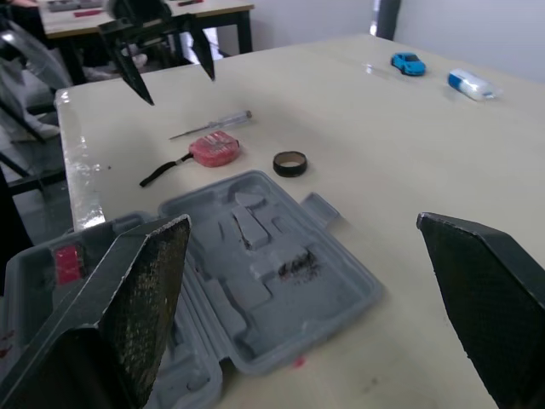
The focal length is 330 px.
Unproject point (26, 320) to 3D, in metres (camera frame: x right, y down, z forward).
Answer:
(-0.185, 0.087, 0.249)

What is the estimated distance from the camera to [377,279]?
273mm

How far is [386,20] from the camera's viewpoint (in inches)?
33.62

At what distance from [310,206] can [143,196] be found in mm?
193

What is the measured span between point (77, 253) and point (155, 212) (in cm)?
8.6

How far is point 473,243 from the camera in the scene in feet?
0.246

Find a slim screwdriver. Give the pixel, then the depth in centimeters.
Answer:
(209,125), 49.0 centimeters

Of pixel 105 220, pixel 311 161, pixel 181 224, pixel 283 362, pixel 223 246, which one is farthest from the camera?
pixel 311 161

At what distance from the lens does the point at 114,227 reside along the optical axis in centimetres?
31.3

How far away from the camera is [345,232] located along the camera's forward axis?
315 mm

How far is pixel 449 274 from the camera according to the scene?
0.281ft

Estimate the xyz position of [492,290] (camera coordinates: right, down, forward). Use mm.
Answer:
(46, 18, 69)

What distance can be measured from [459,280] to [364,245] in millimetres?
224

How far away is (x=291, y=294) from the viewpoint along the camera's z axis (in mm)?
256

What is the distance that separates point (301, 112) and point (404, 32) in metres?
0.541

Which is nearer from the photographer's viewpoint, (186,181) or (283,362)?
(283,362)

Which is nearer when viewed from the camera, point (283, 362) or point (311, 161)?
point (283, 362)

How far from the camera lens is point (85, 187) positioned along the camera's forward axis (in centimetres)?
40.3
